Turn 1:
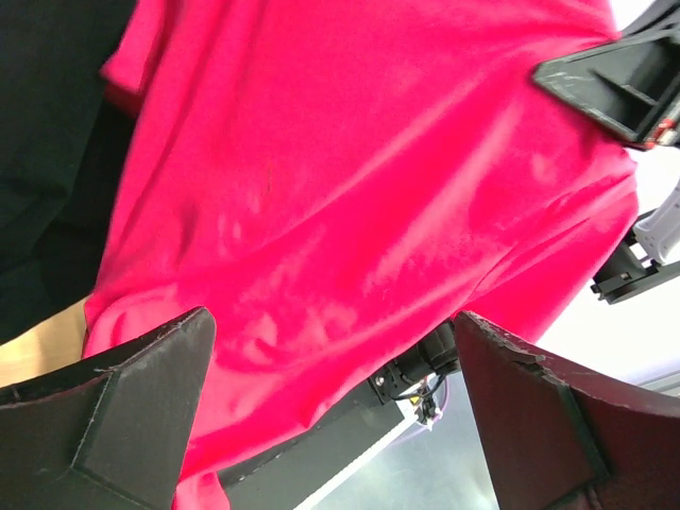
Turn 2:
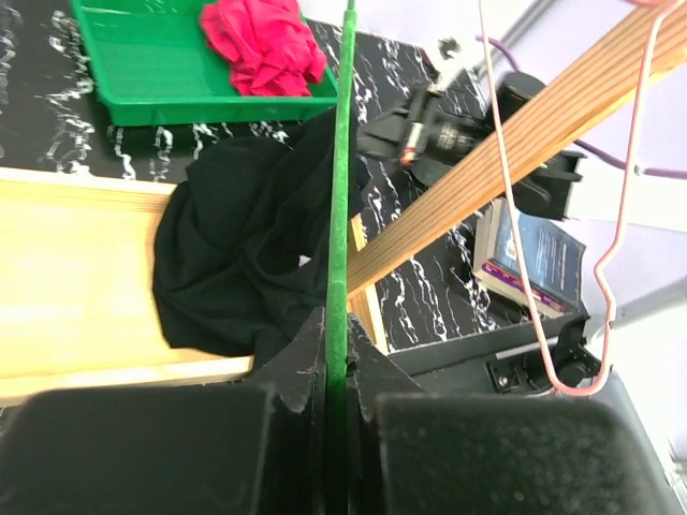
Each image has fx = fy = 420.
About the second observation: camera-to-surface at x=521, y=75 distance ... 0.449m.
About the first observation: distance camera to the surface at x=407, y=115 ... 0.278m.
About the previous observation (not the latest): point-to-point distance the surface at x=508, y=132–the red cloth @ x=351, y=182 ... 0.111m.
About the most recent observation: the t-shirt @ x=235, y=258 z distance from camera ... 0.516m.
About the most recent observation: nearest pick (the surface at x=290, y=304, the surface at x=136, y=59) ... The surface at x=290, y=304.
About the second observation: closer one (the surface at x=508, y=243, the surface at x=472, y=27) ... The surface at x=508, y=243.
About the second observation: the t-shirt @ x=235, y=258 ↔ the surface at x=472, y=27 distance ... 0.883m.
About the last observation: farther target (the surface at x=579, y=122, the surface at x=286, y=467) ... The surface at x=579, y=122.
